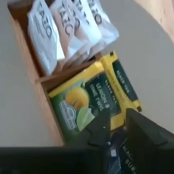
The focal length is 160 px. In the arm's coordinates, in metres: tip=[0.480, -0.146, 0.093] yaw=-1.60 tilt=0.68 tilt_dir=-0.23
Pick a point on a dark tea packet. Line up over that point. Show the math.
Dark tea packet: at (117, 151)
Where the gripper would land: (101, 125)
Error right in the image: about 0.005 m
Error up in the image: about -0.026 m
Image right, in the arm's axes = (cos(yaw), sin(yaw)) = (cos(-1.60), sin(-1.60)) = (-0.029, -1.000)
Image up, in the arm's axes = (-sin(yaw), cos(yaw)) = (1.000, -0.029)
Move = error right * image right + error up * image up = 0.005 * (-0.029, -1.000) + (-0.026) * (1.000, -0.029) = (-0.026, -0.004) m
New position = tip + move = (0.480, -0.146) + (-0.026, -0.004) = (0.454, -0.150) m
Distance to move = sqrt((-0.026)^2 + (-0.004)^2) = 0.026 m
Already lined up (within 0.02 m)? 0.026 >= 0.02, so no
